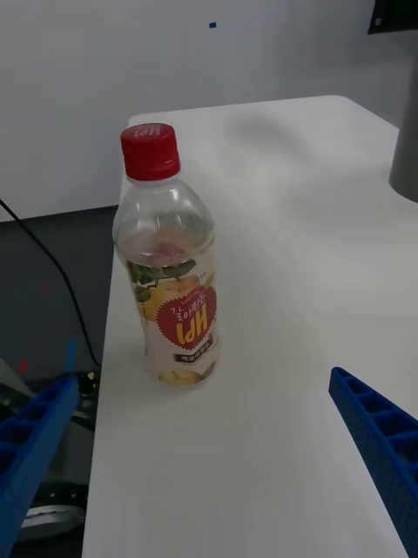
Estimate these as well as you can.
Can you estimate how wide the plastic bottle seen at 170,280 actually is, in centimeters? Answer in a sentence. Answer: In reality, the plastic bottle seen at 170,280 is 6.2 cm wide.
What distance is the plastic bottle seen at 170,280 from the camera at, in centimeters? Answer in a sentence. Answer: Seen from the camera, the plastic bottle seen at 170,280 lies at a depth of 21.5 cm.
